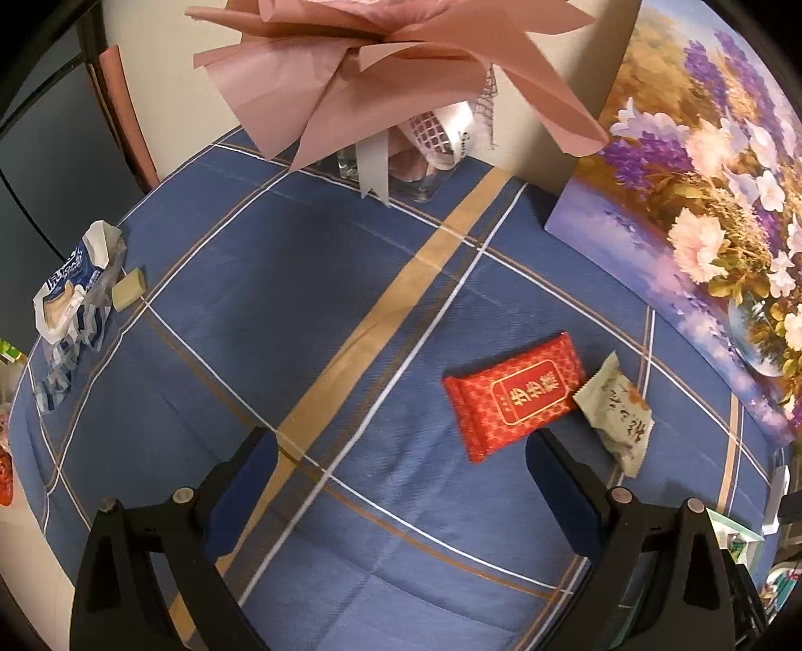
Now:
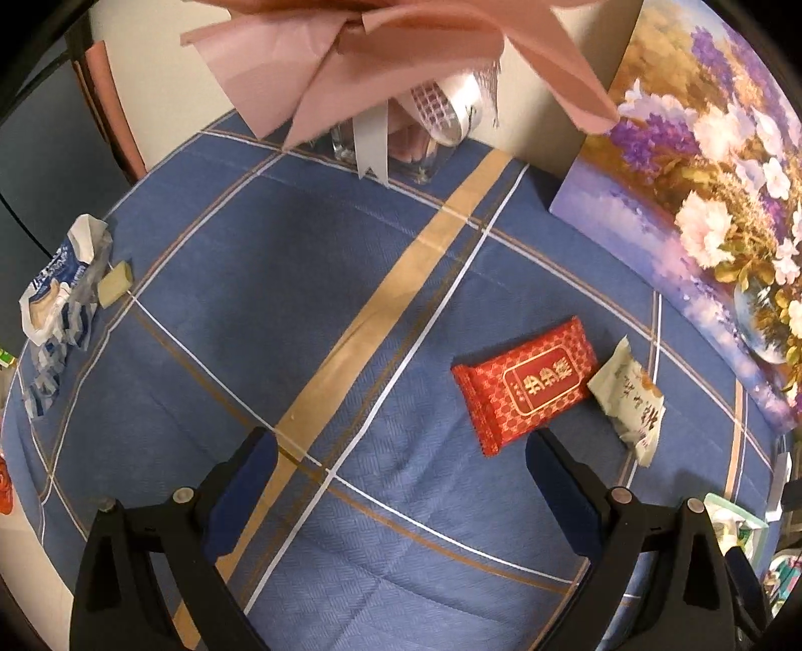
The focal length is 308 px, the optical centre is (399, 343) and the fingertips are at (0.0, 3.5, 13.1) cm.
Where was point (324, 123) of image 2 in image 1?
[328, 149]
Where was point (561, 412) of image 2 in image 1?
[547, 423]
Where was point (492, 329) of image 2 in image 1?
[483, 343]
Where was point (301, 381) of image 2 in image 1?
[301, 387]
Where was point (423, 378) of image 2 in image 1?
[416, 387]
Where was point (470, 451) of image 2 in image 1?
[457, 457]
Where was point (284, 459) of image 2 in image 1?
[284, 459]
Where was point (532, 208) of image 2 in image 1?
[528, 226]
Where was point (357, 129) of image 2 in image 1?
[360, 152]
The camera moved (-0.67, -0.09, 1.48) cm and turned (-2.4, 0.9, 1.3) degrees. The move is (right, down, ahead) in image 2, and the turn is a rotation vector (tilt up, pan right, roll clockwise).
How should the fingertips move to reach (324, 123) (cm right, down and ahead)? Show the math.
Match in image 1: (328, 149)
Lens distortion: too large to triangulate
Depth ~ 14.2 cm
Right of the camera ~ -4.4 cm
Down from the camera ~ -12.8 cm
From the fingertips = (right, down, depth) - fingertips = (-4.4, -12.8, 14.2) - (0.0, 3.5, 13.1) = (-4.4, -16.3, 1.1) cm
Would closing now pinch that exact spot? no
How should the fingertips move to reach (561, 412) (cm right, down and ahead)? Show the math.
Match in image 1: (547, 423)
Lens distortion: too large to triangulate
Depth ~ 19.0 cm
Right of the camera ~ 11.3 cm
Down from the camera ~ 4.8 cm
From the fingertips = (right, down, depth) - fingertips = (11.3, 4.8, 19.0) - (0.0, 3.5, 13.1) = (11.3, 1.3, 5.9) cm
Would closing now pinch that exact spot? no
